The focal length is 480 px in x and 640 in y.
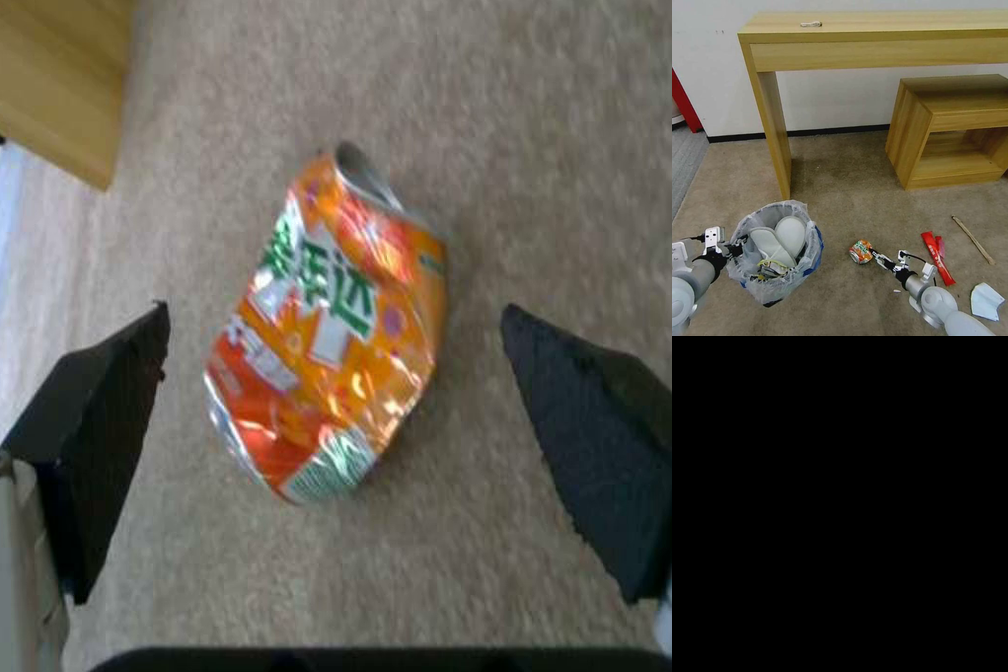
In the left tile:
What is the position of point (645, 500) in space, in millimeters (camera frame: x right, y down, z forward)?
(53, 21, 86)

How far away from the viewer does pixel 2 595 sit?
2.36 inches

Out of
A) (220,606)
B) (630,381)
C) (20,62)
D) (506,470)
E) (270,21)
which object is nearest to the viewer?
(630,381)

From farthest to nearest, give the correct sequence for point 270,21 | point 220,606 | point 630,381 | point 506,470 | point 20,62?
point 20,62, point 270,21, point 220,606, point 506,470, point 630,381

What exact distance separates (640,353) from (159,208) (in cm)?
38.4

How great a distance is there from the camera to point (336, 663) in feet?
0.164

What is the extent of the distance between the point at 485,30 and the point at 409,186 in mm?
57

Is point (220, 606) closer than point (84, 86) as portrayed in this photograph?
Yes

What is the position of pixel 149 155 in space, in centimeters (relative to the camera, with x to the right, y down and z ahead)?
(-19.1, -13.9, 47.2)

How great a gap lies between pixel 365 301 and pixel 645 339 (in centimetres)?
8.9

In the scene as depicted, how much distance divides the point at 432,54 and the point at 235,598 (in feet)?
0.734

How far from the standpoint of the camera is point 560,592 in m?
0.147

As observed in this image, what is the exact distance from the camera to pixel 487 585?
0.529ft

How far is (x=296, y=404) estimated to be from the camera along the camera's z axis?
18.7cm

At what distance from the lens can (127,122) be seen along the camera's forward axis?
0.549m

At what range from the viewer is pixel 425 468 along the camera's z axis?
186 mm

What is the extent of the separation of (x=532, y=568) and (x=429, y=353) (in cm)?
5.9

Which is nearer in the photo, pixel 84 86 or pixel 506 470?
pixel 506 470

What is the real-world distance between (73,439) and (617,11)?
196 millimetres

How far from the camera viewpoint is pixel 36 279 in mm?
731

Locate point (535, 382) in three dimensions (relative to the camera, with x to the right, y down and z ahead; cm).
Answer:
(4.7, 0.8, 11.8)

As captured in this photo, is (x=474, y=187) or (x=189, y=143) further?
(x=189, y=143)

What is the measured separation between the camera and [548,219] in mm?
172
